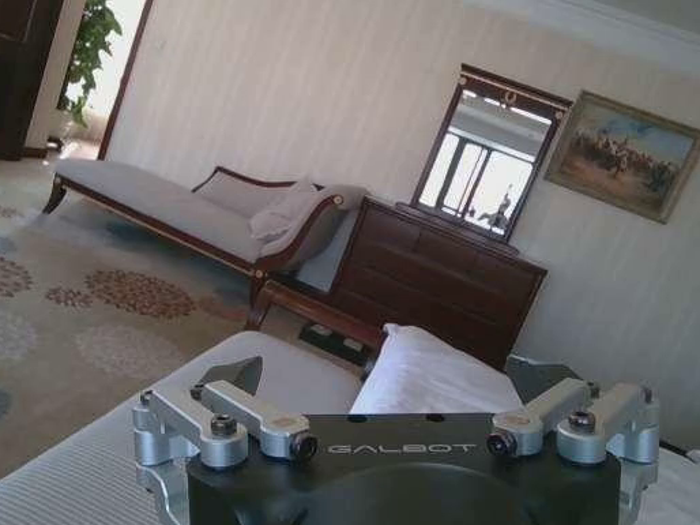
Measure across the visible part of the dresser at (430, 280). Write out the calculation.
Physical size ≈ 113.8 cm
Edges: (347, 248), (525, 317)
Size in the image = √((525 − 347)² + (317 − 248)²) = 191 px
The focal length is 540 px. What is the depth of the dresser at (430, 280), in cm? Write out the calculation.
Depth = focal length × physical size ÷ size in the image = 540 × 113.8 ÷ 191 = 321.7 cm
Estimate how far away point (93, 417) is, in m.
1.761
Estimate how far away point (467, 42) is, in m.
3.538
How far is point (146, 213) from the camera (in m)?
3.327
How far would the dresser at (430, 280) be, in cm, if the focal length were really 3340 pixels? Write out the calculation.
Depth = focal length × physical size ÷ size in the image = 3340 × 113.8 ÷ 191 = 1990.0 cm
